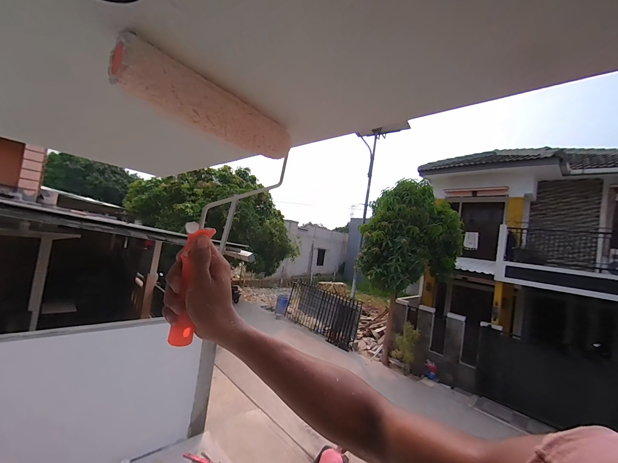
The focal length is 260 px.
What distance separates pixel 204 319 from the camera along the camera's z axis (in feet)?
1.05

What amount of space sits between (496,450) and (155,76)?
0.47 meters

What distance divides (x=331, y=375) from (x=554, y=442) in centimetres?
22.5

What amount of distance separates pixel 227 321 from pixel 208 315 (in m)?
0.03

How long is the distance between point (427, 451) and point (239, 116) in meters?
0.44

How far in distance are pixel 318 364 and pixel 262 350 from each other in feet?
0.27

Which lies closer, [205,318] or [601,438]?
[601,438]

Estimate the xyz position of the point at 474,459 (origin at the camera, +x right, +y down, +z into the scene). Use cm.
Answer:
(15.2, 20.9, 23.9)

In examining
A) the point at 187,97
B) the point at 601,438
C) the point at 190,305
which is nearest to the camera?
the point at 601,438

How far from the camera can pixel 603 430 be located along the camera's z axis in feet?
0.65

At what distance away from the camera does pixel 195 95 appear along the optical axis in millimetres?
287

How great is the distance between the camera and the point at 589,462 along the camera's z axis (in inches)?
7.01

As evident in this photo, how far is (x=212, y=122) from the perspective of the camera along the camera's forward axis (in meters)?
0.32

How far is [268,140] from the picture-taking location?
379 mm

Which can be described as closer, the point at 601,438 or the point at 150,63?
the point at 601,438

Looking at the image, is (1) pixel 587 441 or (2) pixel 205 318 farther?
(2) pixel 205 318

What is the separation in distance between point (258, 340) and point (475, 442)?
0.25m

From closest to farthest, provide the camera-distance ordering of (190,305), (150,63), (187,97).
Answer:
(150,63) < (187,97) < (190,305)

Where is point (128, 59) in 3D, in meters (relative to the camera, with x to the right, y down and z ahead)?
(-0.165, -0.158, 0.238)

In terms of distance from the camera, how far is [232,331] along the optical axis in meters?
0.33

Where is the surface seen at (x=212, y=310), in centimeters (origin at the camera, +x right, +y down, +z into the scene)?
(-11.8, 9.7, 32.0)

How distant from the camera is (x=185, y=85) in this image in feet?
0.91

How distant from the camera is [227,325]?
329 millimetres
